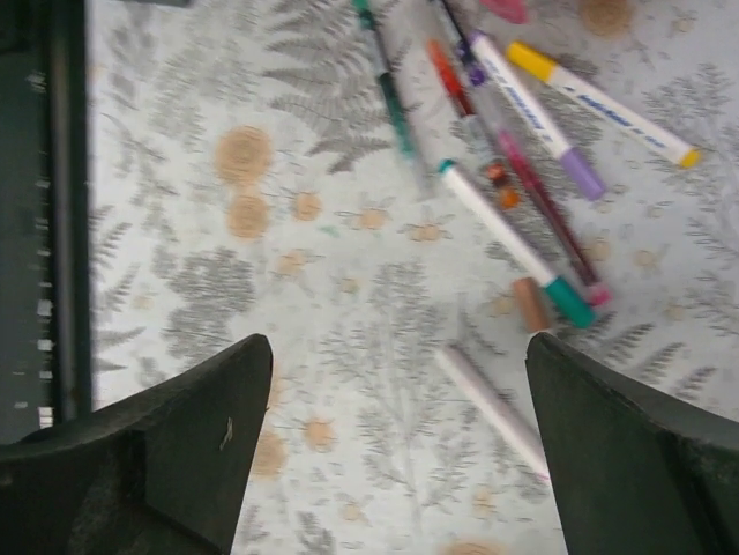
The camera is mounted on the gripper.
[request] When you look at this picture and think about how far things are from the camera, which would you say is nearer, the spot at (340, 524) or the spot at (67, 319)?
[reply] spot at (340, 524)
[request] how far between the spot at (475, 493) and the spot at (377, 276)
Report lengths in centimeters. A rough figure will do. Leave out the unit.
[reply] 14
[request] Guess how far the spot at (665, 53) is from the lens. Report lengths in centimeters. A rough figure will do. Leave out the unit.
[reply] 28
